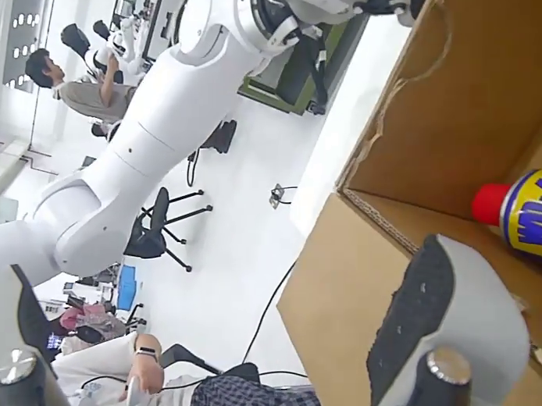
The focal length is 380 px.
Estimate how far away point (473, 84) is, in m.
0.26
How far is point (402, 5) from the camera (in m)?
0.30
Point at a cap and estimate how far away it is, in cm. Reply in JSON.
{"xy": [488, 201], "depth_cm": 27.7}
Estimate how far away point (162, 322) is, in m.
3.63
